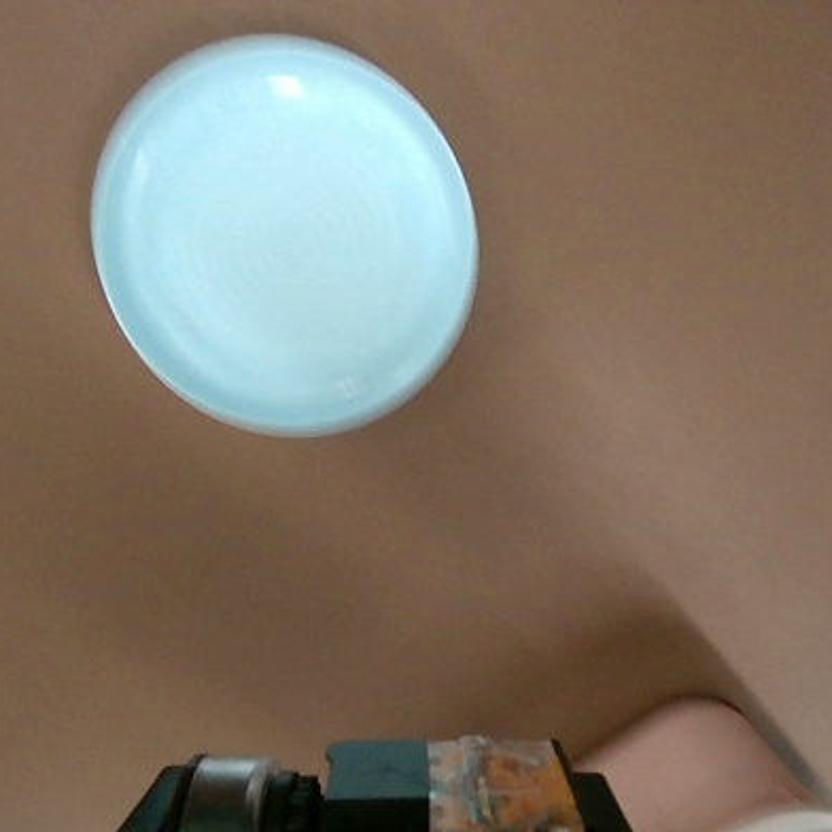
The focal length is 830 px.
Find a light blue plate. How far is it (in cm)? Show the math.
Location: (285, 223)
Edge pixels: (94, 235), (476, 235)
Span in the image = 476 - 94 = 382 px
Actual span: about 18.7 cm
Depth = focal length * actual span / span in the image = 830 * 18.7 / 382 = 40.6 cm
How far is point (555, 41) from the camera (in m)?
0.395
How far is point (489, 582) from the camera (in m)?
0.530
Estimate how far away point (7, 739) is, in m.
0.531
